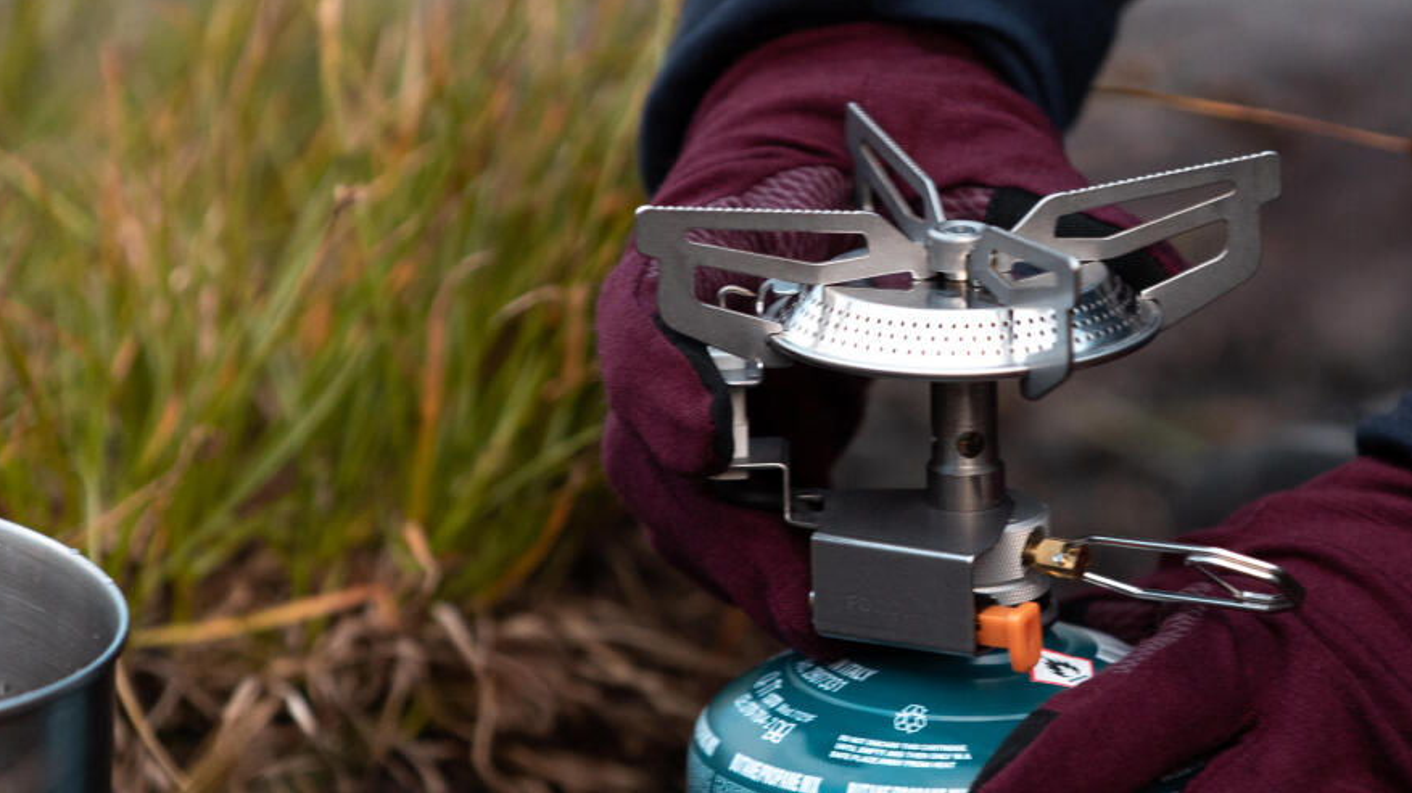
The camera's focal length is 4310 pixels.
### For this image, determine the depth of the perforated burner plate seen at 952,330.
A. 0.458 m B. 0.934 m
B

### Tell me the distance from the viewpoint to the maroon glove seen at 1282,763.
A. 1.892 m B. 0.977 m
B

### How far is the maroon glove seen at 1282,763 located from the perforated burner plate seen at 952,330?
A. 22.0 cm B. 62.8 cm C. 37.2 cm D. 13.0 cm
D

